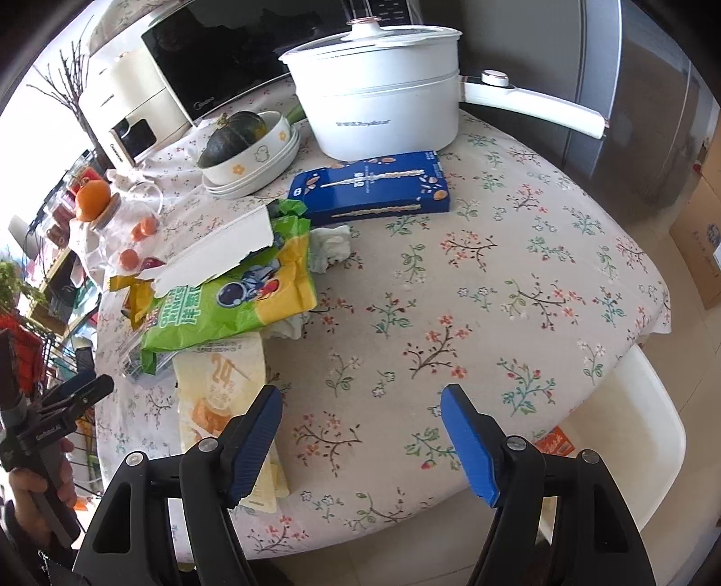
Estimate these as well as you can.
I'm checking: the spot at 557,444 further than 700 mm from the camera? No.
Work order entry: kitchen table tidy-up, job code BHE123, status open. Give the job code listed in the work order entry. BHE123
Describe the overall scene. A table with a patterned cloth holds a white pot, a blue box, stacked bowls and several food packages, with a dark-screened appliance behind them. Black gripper fingers reach in from the bottom edge, and a hand holding another black gripper shows at the left. A white bin sits on the tiled floor at the lower right.
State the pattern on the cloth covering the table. Small flowers and leafy sprigs
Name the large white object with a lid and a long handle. A cooking pot
